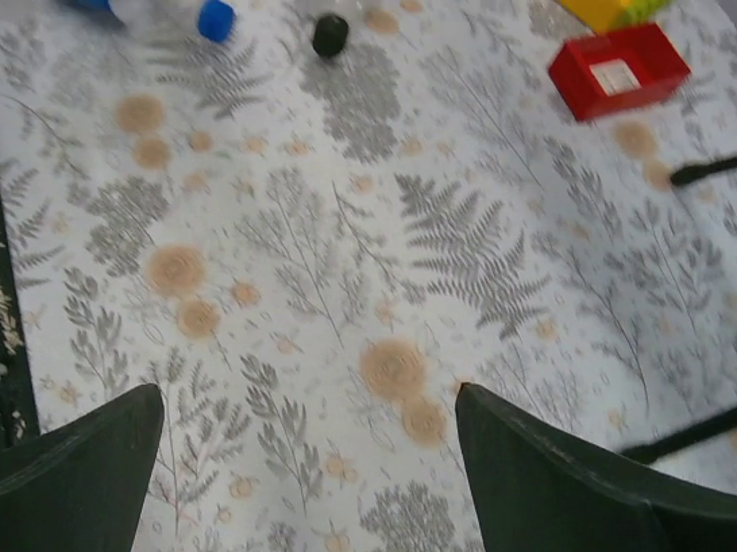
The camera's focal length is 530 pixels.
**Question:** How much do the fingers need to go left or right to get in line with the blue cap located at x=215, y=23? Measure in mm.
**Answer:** 79 to the left

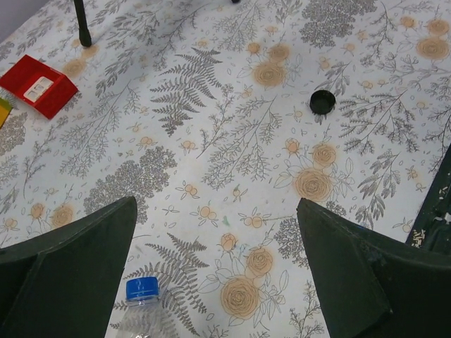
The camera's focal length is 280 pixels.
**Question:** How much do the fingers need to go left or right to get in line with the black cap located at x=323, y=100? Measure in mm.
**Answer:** 131 to the right

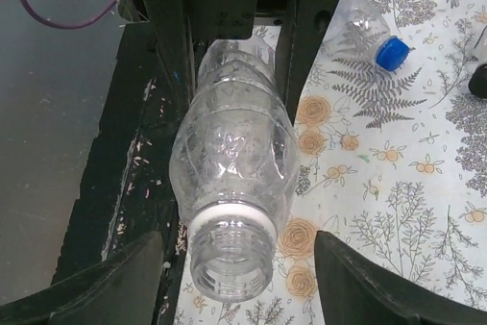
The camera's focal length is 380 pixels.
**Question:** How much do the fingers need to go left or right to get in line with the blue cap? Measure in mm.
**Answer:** 152 to the right

